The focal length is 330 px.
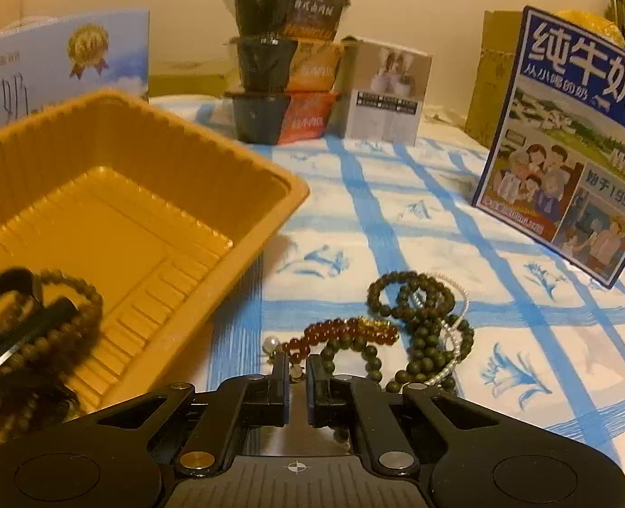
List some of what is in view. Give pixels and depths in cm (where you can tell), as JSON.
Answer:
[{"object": "red bead bracelet", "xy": [343, 335]}, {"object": "white box", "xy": [388, 93], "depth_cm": 52.1}, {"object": "tray", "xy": [293, 193], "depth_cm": 23.0}, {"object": "small blue milk box", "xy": [570, 148], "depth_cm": 29.6}, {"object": "pale bead strand", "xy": [453, 338]}]

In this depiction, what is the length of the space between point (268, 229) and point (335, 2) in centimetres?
44.2

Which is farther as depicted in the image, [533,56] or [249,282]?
[533,56]

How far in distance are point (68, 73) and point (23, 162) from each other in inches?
5.01

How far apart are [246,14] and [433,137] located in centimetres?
48.9

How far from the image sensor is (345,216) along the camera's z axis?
0.325 m

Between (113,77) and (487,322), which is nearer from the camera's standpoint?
(487,322)

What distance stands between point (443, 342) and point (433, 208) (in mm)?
208

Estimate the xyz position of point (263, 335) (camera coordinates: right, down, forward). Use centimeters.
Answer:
(-2.8, 4.7, 19.2)

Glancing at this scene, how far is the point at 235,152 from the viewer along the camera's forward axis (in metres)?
0.240

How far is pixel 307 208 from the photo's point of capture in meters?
0.327

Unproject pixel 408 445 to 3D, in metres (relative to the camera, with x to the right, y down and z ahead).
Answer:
(0.020, 0.038, 0.059)

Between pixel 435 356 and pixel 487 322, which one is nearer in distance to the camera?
pixel 435 356

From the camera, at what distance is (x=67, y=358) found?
0.459ft

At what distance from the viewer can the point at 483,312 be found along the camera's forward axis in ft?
0.769

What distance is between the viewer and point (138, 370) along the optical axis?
100mm

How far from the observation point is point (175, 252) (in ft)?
0.763

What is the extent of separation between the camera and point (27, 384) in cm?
9.9
